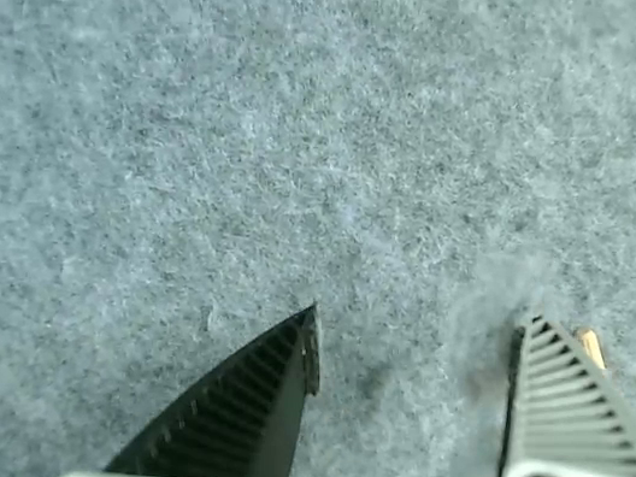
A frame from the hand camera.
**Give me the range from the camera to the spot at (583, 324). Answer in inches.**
about 6.1 inches

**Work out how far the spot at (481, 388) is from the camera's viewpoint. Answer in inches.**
about 6.2 inches

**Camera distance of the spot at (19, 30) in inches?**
about 5.6 inches

